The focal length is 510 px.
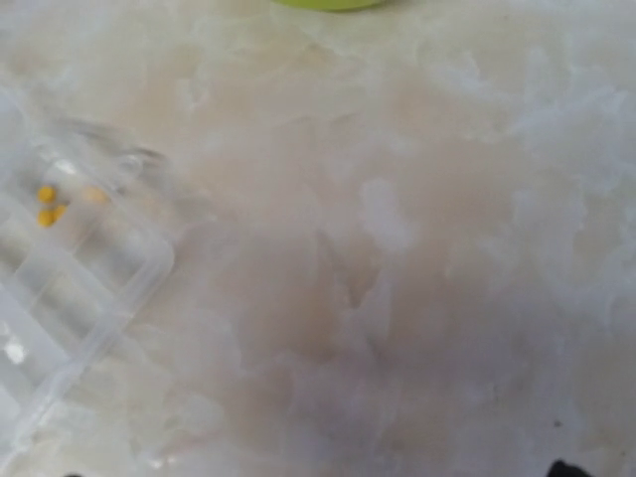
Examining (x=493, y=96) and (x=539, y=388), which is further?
(x=493, y=96)

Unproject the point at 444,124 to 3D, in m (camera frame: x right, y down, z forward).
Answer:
(0.044, -0.038, 0.164)

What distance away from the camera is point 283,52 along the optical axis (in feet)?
0.57

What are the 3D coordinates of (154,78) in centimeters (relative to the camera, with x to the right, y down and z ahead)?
(-5.7, -5.8, 17.3)

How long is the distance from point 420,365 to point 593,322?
58mm

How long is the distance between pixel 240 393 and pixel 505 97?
0.13m

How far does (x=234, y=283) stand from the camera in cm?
15.5

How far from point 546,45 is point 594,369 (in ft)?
0.38

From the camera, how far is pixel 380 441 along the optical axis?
0.468 ft

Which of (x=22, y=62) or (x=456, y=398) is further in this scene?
(x=22, y=62)

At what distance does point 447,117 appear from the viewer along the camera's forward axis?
164 millimetres

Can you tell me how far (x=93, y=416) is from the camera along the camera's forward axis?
0.483ft

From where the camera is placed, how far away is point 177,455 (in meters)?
0.14

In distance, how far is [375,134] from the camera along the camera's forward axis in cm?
16.4

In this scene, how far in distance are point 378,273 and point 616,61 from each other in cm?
12.3

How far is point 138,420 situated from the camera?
147 mm

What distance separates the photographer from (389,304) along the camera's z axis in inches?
5.97

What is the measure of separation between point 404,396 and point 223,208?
8.1 centimetres

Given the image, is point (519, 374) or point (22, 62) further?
point (22, 62)

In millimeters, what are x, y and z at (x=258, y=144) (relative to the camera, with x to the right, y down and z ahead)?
(-18, -31, 165)

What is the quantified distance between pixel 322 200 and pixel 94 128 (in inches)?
3.36
